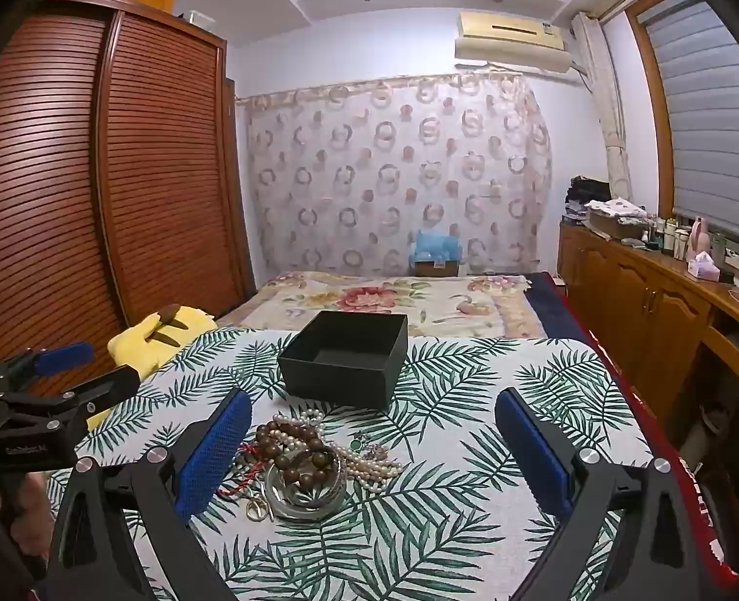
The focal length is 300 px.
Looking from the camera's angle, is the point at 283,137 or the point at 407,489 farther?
the point at 283,137

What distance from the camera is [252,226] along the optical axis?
7.581ft

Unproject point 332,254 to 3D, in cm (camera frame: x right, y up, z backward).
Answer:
(-29.3, 36.0, -233.4)

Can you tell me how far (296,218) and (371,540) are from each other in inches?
91.59

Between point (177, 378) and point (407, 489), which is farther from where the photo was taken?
point (177, 378)

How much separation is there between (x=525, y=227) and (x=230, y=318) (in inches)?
78.64

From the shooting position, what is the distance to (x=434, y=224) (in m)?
2.146

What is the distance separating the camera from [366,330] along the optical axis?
422mm

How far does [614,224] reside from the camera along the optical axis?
122.6cm

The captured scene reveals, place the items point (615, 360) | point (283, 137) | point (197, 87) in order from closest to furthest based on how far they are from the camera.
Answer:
point (197, 87) < point (615, 360) < point (283, 137)

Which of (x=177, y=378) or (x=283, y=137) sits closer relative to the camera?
(x=177, y=378)

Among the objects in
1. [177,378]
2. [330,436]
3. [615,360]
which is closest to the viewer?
[330,436]

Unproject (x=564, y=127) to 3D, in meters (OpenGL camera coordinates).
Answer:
(1.453, 1.307, -1.628)

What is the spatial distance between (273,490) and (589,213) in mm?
2093

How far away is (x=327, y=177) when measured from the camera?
2.121 m

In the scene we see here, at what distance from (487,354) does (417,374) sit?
106mm

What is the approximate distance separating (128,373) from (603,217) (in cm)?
198.7

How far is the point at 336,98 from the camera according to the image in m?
1.882

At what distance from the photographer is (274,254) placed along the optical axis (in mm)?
2417

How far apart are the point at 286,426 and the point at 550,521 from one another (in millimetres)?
263

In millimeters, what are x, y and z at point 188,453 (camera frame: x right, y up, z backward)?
(-53, -44, -68)

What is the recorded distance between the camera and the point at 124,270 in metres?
0.742

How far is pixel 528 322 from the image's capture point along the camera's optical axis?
1031 mm
